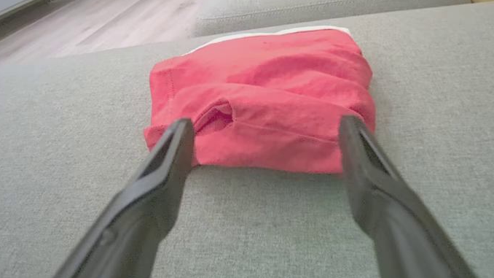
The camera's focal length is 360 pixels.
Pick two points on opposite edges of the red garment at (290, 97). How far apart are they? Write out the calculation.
Actual size ≈ 16.9 cm
Edges: (150, 87), (373, 104)
Apparent size = √((373 − 150)² + (104 − 87)²) = 224 px
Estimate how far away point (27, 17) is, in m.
2.834
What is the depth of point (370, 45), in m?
0.369
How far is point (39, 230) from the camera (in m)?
0.239
